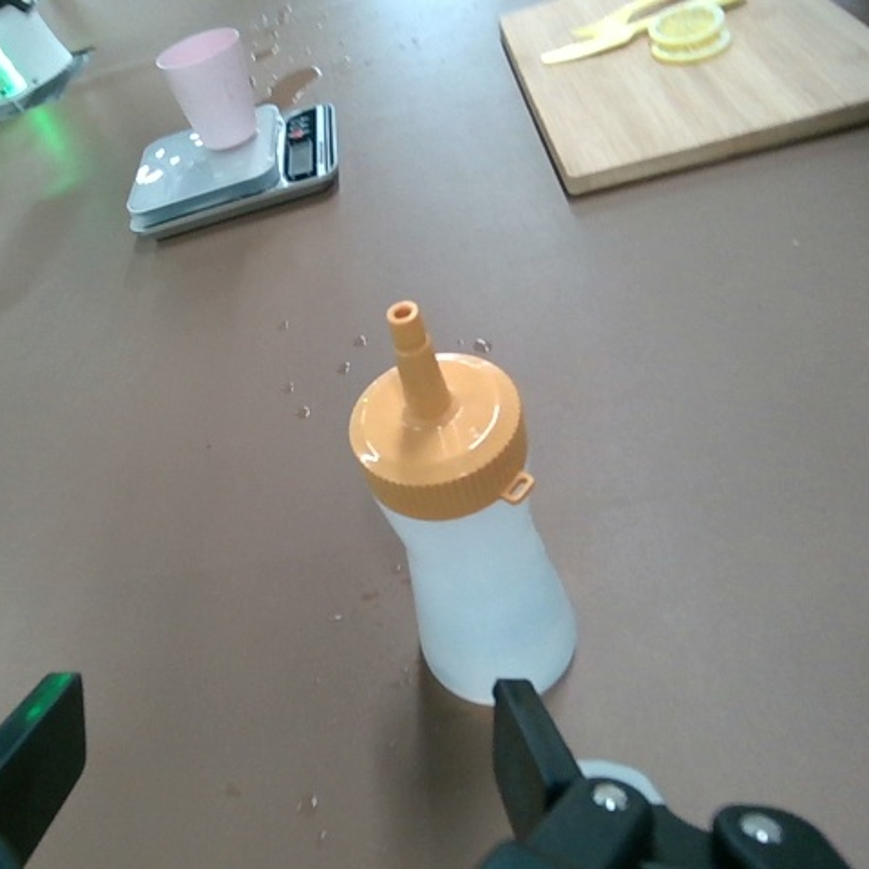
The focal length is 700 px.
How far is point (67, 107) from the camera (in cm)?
100.3
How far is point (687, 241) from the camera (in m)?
0.455
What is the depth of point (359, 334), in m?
0.492
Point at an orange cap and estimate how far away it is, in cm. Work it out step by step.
Pixel: (435, 426)
Opposite edges: (351, 423), (518, 394)
Apparent size = sqrt((518 - 351)**2 + (423 - 394)**2) = 169 px
Physical size ~ 5.1 cm
Depth = focal length * physical size / apparent size = 700 * 5.1 / 169 = 21.1 cm
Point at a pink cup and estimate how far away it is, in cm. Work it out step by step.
Pixel: (205, 64)
Opposite edges: (181, 106), (248, 73)
Apparent size = sqrt((248 - 181)**2 + (106 - 73)**2) = 75 px
Physical size ~ 6.6 cm
Depth = focal length * physical size / apparent size = 700 * 6.6 / 75 = 61.6 cm
